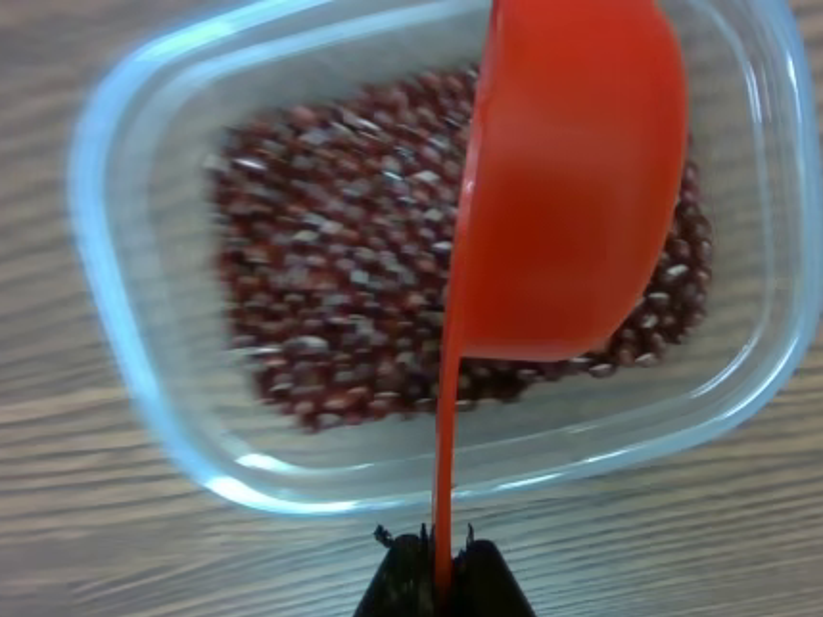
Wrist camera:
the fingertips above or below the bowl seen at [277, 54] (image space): below
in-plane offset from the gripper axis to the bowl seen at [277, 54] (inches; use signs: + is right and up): -2.3, 2.9
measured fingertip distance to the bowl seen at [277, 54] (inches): 6.7
